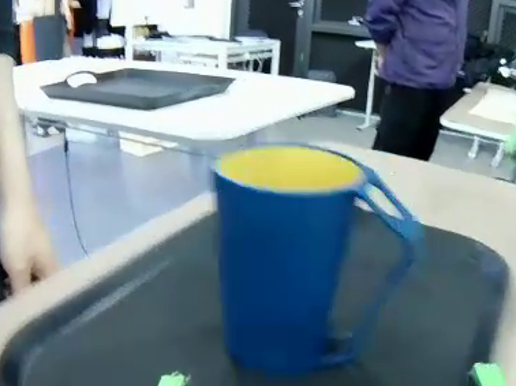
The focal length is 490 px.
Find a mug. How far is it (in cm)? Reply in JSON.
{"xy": [290, 258], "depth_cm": 23.6}
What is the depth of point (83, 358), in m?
0.271
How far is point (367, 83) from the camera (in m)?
4.593
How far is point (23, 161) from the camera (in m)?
0.420
